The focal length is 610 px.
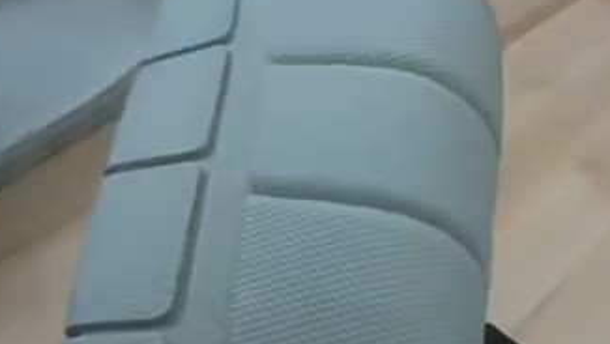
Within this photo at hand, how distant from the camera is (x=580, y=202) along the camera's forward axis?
34.6cm

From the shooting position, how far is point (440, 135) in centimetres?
8.9

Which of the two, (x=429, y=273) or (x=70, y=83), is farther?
(x=70, y=83)

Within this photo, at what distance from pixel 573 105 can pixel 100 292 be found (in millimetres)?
364

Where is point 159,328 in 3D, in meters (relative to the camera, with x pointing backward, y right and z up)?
(-0.081, -0.019, -0.021)

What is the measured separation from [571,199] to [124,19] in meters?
0.270

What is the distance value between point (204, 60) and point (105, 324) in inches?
1.78

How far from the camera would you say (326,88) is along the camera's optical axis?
94mm

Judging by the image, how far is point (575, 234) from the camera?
0.335 meters

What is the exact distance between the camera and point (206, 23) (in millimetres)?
110

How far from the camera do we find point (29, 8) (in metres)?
0.345

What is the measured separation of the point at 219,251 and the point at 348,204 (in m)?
0.019

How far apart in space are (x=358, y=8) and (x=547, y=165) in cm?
29.2

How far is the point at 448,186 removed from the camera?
0.086 meters

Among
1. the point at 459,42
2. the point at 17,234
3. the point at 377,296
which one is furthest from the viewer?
the point at 17,234

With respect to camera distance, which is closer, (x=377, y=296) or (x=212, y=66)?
(x=377, y=296)

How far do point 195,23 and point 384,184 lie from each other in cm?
4.8

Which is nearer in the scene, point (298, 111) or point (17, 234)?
point (298, 111)

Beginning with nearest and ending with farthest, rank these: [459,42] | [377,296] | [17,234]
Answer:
[377,296] < [459,42] < [17,234]

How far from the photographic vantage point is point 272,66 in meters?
0.100

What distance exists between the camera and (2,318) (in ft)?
0.943

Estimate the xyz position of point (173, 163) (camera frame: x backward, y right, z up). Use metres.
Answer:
(-0.095, -0.019, 0.001)

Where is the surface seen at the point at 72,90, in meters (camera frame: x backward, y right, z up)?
(-0.324, -0.113, 0.039)
